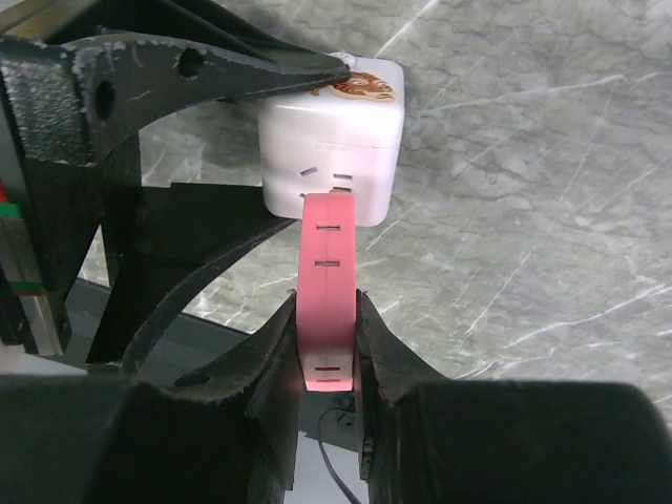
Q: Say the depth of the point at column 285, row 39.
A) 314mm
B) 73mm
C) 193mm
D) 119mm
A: C
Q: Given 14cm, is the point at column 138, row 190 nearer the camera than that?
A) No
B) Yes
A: A
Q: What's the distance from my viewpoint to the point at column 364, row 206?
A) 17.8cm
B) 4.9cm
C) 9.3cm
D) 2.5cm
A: A
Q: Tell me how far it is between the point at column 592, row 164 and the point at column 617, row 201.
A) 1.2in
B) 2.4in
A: A
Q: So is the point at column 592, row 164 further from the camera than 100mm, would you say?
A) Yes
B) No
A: A
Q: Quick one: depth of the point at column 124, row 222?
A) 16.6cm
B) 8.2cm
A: A
